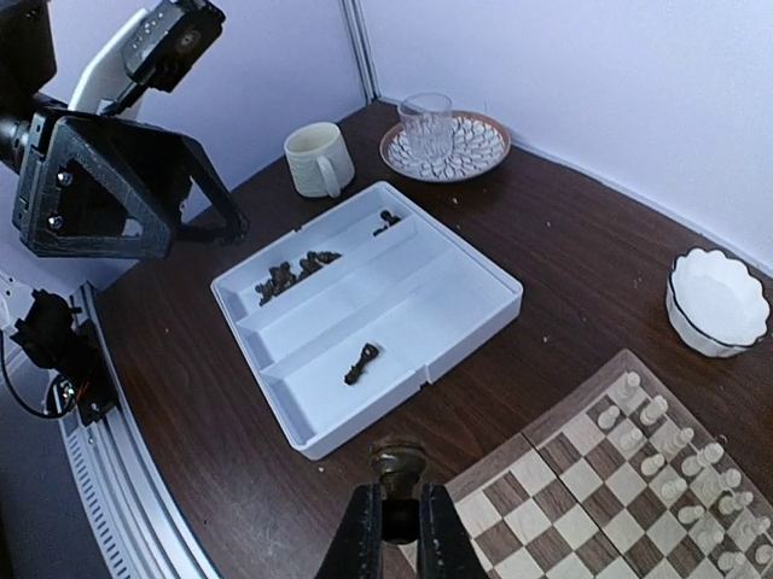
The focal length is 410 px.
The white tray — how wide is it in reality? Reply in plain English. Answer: The white tray: about 28 centimeters.
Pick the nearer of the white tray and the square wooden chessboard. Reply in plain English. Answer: It's the square wooden chessboard.
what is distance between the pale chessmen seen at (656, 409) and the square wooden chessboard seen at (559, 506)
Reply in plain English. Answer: approx 12 centimeters
